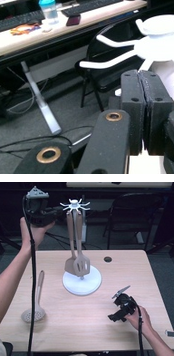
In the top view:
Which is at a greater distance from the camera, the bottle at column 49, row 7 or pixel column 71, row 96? Pixel column 71, row 96 is further away.
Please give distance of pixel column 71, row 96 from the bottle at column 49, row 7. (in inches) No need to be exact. I'd say 34 in.
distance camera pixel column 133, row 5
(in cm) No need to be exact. 131 cm or so.
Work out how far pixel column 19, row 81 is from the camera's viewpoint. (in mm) I'd say 2000 mm.
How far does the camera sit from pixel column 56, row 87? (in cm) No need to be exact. That's 203 cm.
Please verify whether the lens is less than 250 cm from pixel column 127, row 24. Yes.
